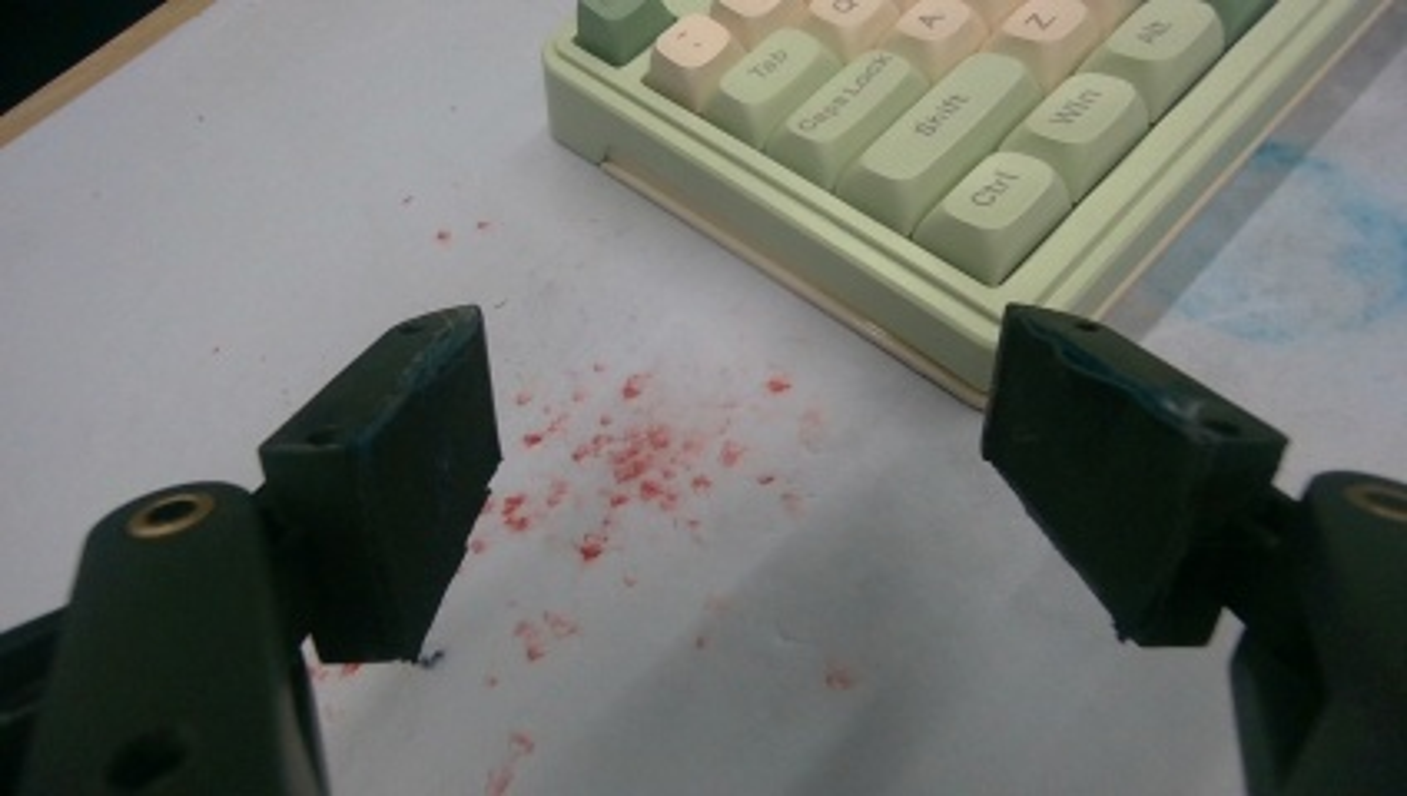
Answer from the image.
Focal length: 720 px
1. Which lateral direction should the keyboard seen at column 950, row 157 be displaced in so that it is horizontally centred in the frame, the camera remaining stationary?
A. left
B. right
A. left
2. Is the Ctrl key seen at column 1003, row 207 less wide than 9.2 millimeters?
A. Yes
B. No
B. No
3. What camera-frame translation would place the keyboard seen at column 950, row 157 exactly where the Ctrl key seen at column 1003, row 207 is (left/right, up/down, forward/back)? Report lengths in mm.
Right 6 millimeters, down 11 millimeters, back 8 millimeters
